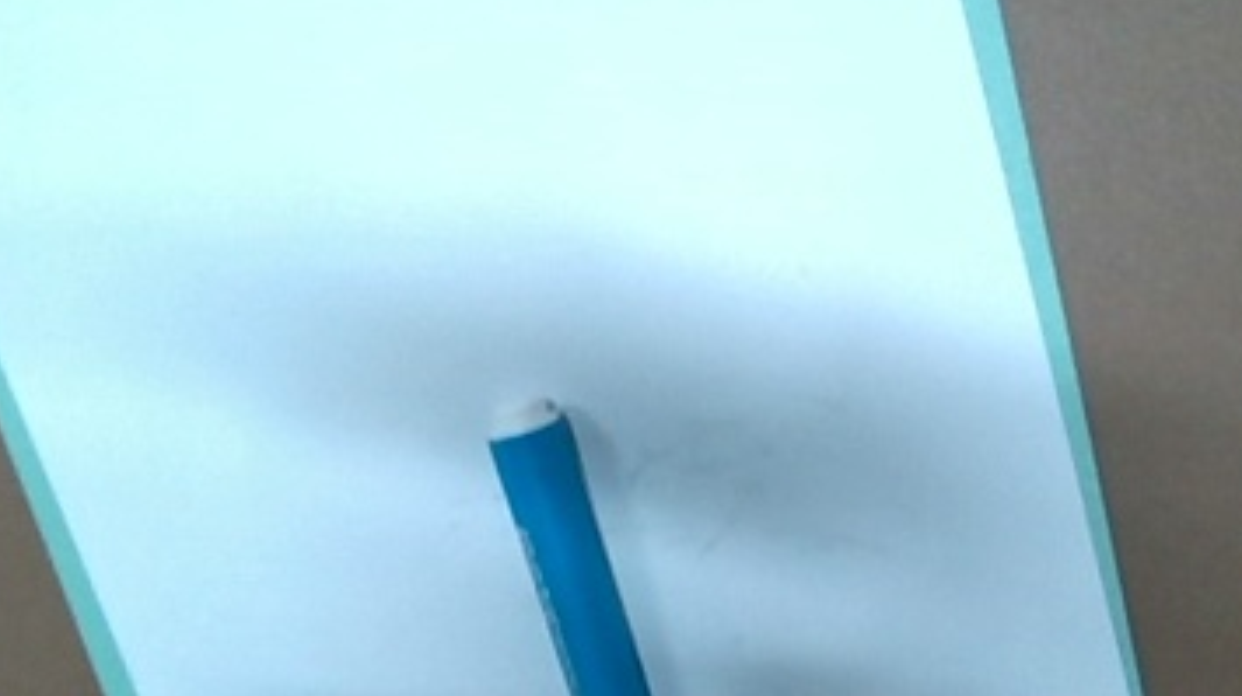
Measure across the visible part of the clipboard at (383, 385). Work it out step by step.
Actual size: about 22.3 cm
Endpoints: (14, 465), (1047, 243)
Size in the image = sqrt((1047 - 14)^2 + (465 - 243)^2) = 1057 px
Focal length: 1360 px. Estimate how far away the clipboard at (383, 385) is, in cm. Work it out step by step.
Distance from the camera = focal length * actual size / size in the image = 1360 * 22.3 / 1057 = 28.7 cm
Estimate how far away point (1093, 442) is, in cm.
28.4
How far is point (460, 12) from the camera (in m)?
0.266
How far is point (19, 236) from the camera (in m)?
0.279
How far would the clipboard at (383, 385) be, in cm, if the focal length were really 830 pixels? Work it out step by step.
Distance from the camera = focal length * actual size / size in the image = 830 * 22.3 / 1057 = 17.5 cm
